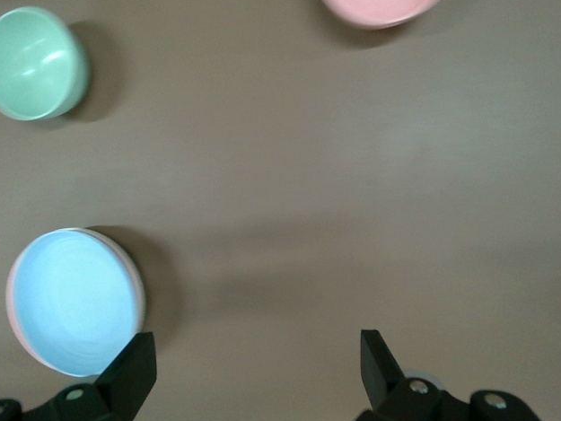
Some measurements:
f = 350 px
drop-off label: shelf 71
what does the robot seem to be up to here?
probably picking up or stacking dishes
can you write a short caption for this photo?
a black gripper reaches over a plain surface with a few pastel dishes on it.
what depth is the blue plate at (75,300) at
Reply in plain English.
The camera is separated from the blue plate at (75,300) by 47.3 centimeters.
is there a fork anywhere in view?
no, there's no fork
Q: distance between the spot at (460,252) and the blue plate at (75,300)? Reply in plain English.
The direct distance between the spot at (460,252) and the blue plate at (75,300) works out to 50.1 centimeters.
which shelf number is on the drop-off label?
the label says shelf 71.
